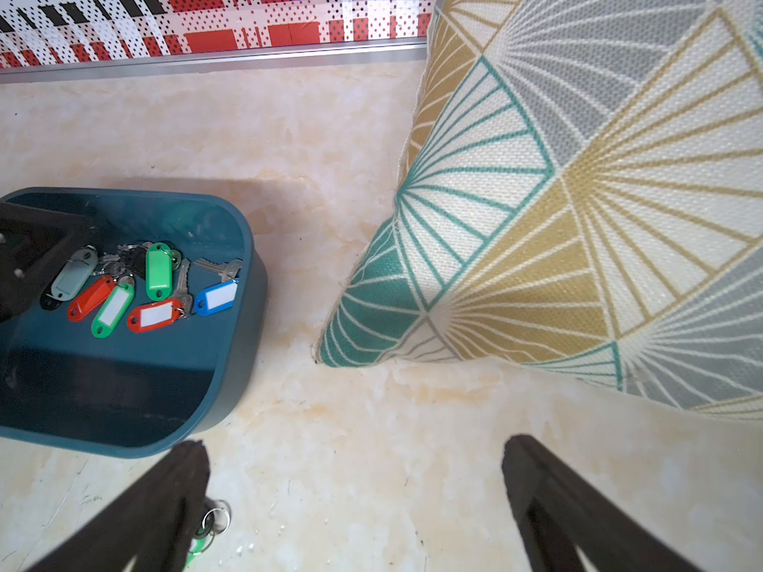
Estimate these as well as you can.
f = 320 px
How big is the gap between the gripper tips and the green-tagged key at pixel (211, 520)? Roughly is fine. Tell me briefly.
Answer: Around 19 cm to the green-tagged key at pixel (211, 520).
